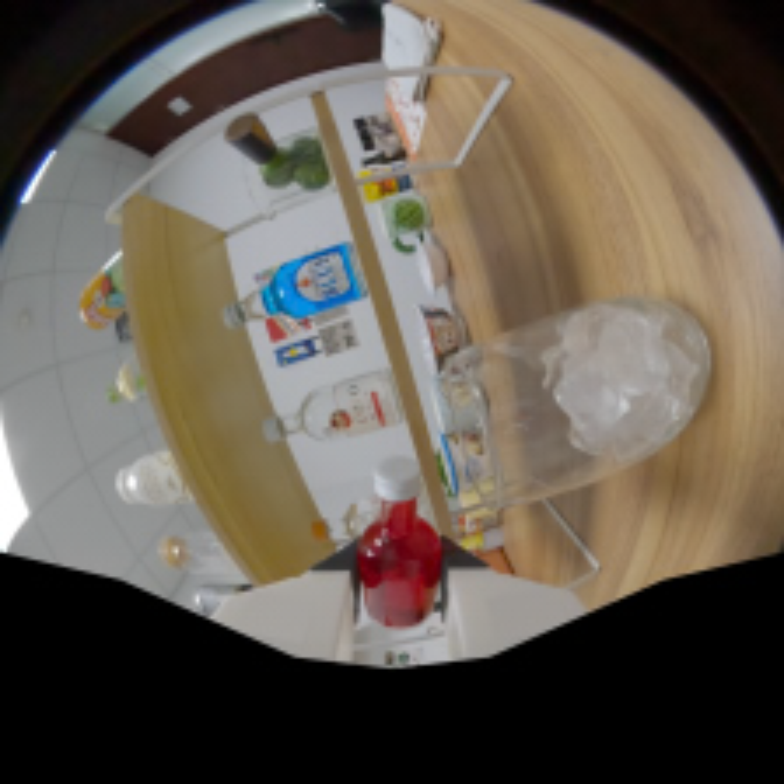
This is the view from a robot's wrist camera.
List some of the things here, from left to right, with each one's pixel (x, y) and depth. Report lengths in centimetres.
white bottle: [155, 481], 19.7 cm
clear glass bottle: [201, 554], 22.5 cm
clear glass bottle: [208, 600], 24.8 cm
blue bottle: [320, 281], 16.7 cm
clear glass bottle: [365, 404], 18.9 cm
clear pitcher: [568, 400], 8.2 cm
ice: [621, 383], 7.9 cm

